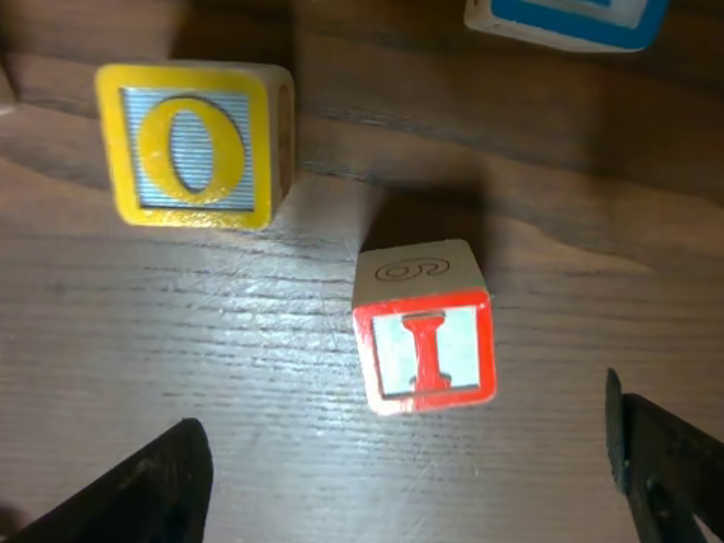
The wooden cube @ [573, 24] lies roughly 3.3 inches from the fingertips.
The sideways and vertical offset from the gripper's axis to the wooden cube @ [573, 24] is 1.2 inches to the right and 2.9 inches up.
